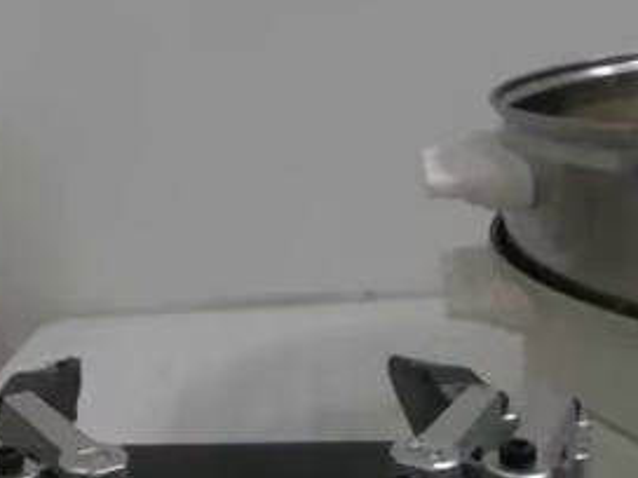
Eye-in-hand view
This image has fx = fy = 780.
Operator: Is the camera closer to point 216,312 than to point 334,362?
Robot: No.
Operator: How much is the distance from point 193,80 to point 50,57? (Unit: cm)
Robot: The straight-line distance between point 193,80 and point 50,57 is 13.7 centimetres.
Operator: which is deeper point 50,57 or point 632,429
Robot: Checking point 50,57 against point 632,429, the farther from the camera turns out to be point 50,57.
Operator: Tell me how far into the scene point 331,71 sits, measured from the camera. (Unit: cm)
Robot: In camera coordinates, point 331,71 has a depth of 68.7 centimetres.
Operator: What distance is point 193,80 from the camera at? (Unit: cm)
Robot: In this image, the depth of point 193,80 is roughly 68.9 centimetres.
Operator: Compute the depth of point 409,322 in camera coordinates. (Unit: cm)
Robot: In camera coordinates, point 409,322 has a depth of 69.2 centimetres.
